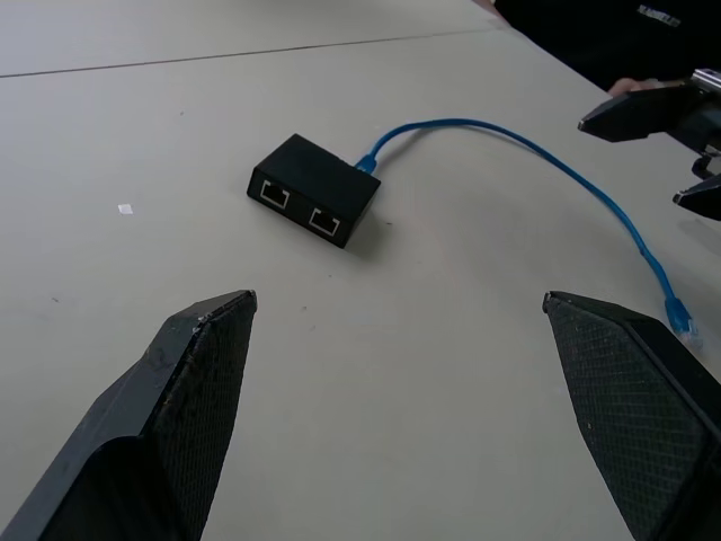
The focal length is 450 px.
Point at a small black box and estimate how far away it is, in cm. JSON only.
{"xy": [301, 180], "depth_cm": 22.3}
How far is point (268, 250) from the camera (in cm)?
20.6
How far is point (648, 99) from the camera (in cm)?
25.0
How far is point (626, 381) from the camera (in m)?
0.07
